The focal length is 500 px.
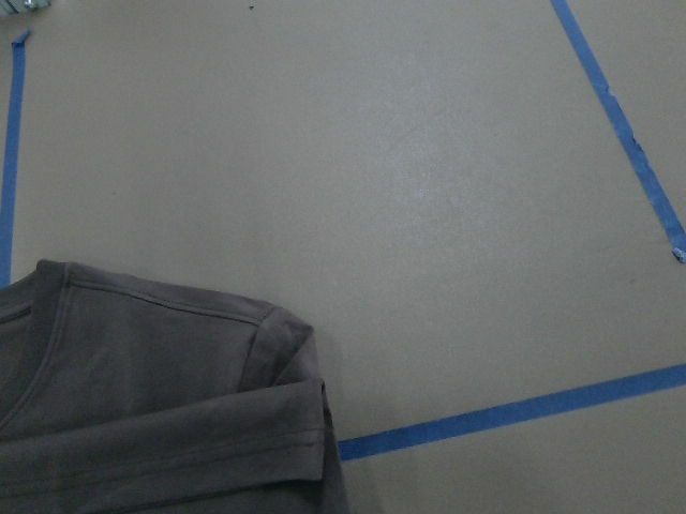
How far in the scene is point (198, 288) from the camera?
29.7cm

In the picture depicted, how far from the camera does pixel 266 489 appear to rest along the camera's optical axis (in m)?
0.250

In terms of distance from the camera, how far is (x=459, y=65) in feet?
1.110

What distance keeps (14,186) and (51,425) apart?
0.169 metres

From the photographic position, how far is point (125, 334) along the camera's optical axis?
0.290m

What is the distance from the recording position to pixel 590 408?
249mm

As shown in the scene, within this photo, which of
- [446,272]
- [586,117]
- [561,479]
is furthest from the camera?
[586,117]

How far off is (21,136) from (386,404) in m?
0.318

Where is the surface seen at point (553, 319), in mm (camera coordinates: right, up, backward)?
(113, -35, -267)

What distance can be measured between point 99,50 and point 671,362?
0.433 meters

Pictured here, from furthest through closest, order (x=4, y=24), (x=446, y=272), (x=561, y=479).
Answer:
(x=4, y=24), (x=446, y=272), (x=561, y=479)

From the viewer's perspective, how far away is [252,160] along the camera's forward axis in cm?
32.7

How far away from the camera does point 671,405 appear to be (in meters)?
0.245

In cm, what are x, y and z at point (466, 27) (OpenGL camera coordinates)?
(8.7, 16.2, -35.0)

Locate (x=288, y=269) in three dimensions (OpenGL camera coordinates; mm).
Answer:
(-33, -8, -295)

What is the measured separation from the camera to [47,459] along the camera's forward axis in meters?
0.267

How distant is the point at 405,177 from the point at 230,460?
7.52 inches

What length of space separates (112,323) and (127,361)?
1.03 inches

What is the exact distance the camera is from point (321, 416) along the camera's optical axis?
10.26 inches

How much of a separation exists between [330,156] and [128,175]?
0.451ft

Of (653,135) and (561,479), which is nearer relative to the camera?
(561,479)

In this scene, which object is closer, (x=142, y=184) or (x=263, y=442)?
(x=263, y=442)

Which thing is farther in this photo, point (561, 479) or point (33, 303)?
point (33, 303)
